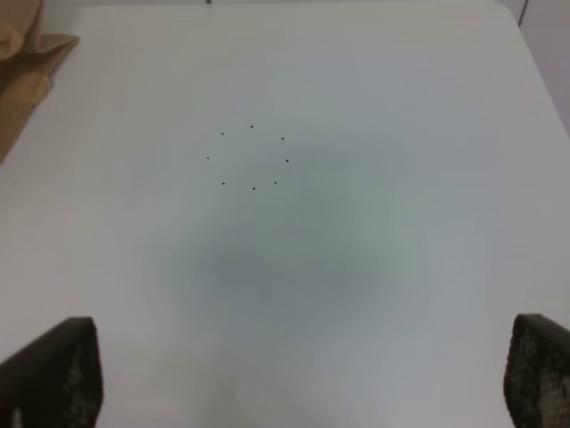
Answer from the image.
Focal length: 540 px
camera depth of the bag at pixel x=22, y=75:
585 mm
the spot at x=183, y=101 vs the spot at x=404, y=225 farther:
the spot at x=183, y=101
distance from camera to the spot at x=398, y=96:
592 mm
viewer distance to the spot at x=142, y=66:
620 mm
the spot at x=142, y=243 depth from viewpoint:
463 mm
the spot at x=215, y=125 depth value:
559 mm
